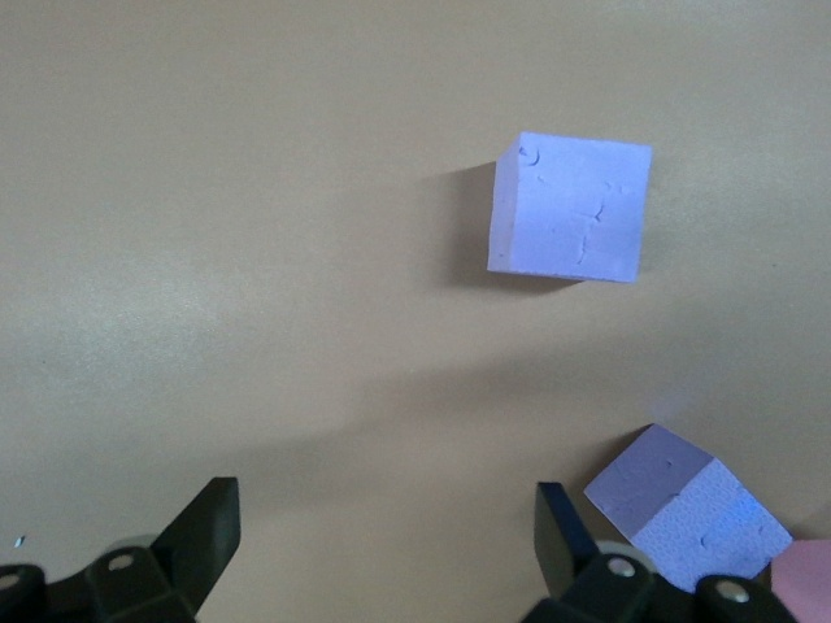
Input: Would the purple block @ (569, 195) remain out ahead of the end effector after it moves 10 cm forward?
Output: nope
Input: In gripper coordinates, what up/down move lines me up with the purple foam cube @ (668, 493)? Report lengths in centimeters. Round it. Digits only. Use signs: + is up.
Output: -3
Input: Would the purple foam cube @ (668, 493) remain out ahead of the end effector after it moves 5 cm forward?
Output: yep
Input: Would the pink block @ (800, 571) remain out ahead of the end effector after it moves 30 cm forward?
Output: nope
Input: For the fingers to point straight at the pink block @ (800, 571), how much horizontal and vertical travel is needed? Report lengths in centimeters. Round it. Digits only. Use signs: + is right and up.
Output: 24, -10
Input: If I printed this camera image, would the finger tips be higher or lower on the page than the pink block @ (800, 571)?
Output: higher
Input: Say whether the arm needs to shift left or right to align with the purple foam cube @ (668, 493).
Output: right
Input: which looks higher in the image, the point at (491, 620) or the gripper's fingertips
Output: the gripper's fingertips
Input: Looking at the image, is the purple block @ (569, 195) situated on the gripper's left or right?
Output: right
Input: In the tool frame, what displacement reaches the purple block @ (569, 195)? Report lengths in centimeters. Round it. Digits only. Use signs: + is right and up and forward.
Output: 8, 11, 7
